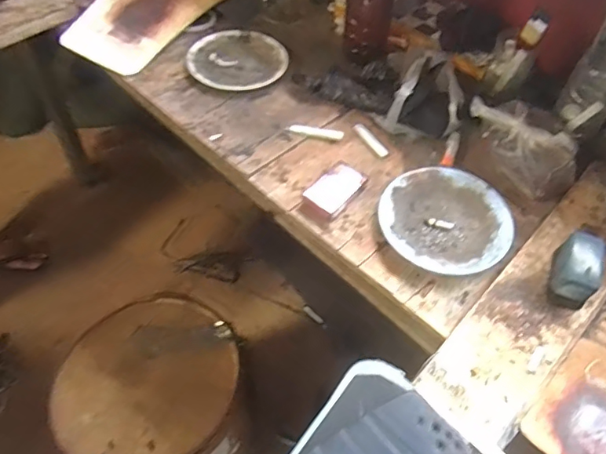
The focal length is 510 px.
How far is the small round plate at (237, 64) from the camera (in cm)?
95.0
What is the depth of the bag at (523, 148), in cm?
83.5
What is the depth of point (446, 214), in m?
0.758
